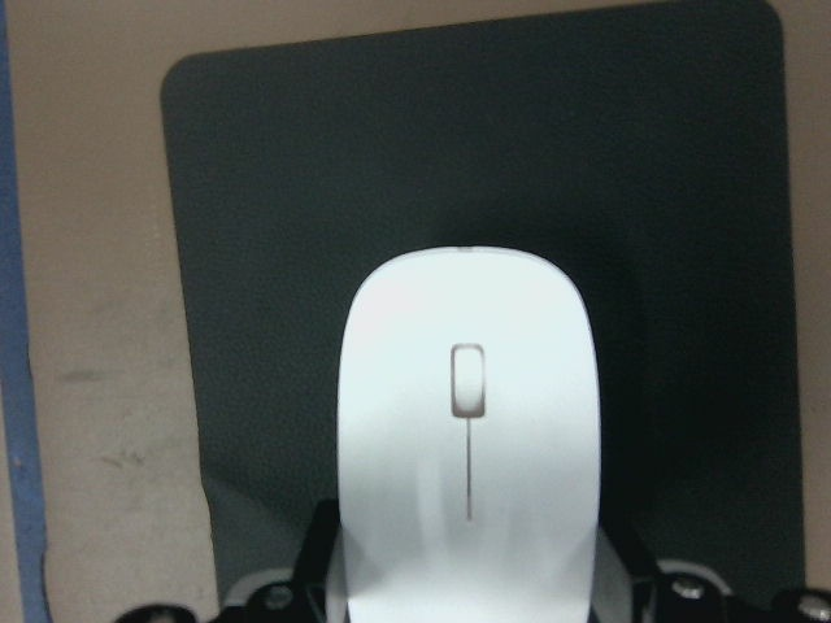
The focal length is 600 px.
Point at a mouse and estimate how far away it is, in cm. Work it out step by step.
Pixel: (469, 399)
Edge pixels: (338, 434), (599, 434)
Size in pixels = 599 - 338 = 261 px
Actual size: about 5.8 cm
Depth = focal length * actual size / size in pixels = 600 * 5.8 / 261 = 13.3 cm
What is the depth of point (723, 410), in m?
0.16
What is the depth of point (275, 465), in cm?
17.2
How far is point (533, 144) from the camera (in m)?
0.16
